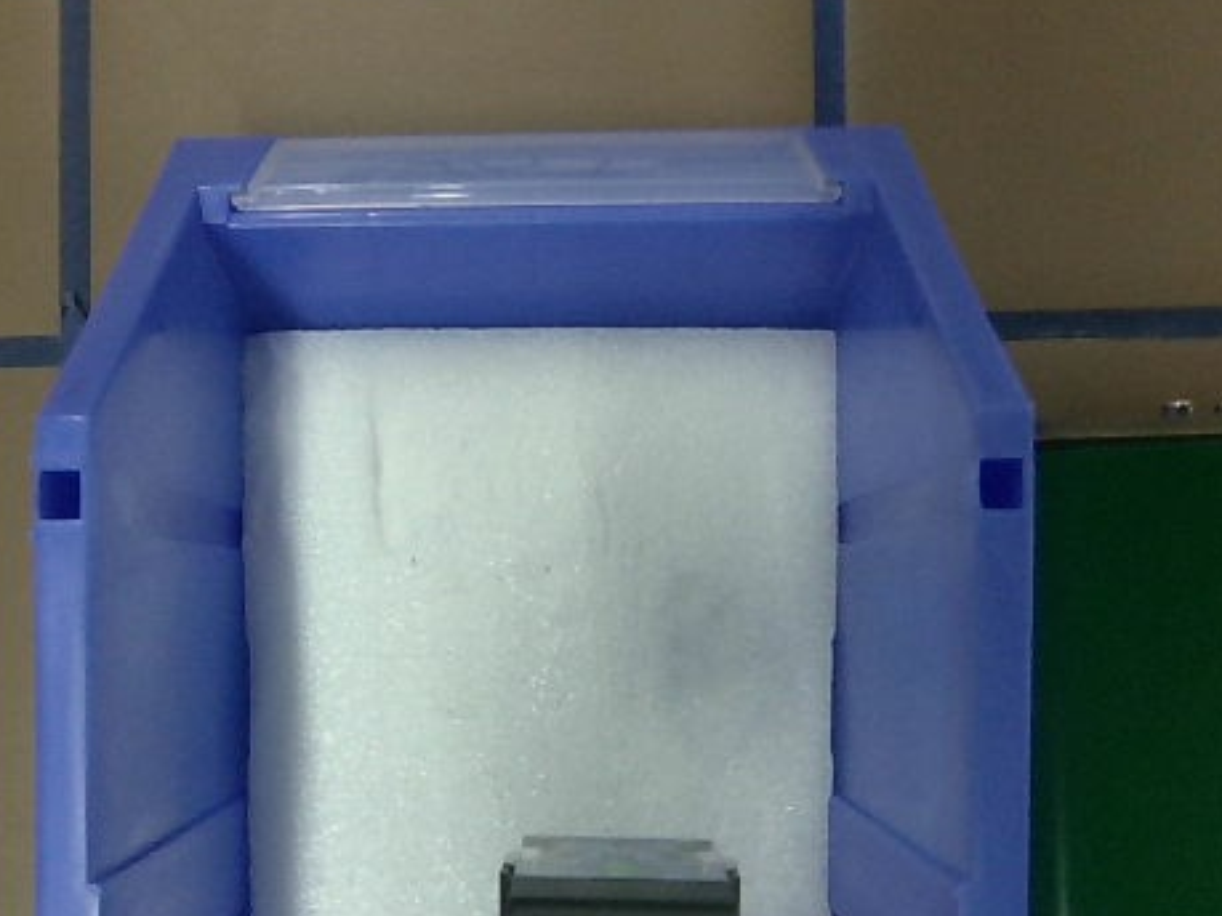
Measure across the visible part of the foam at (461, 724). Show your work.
True span ≈ 16.6 cm
Endpoints: (254, 724), (829, 724)
Span in pixels = 829 - 254 = 575 px
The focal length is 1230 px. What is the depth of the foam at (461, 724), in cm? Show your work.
Depth = focal length × true span / span in pixels = 1230 × 16.6 / 575 = 35.5 cm
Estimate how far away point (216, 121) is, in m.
0.390
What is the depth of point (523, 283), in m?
0.341
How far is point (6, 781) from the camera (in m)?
0.390
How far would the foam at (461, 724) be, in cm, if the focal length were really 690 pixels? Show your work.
Depth = focal length × true span / span in pixels = 690 × 16.6 / 575 = 19.9 cm
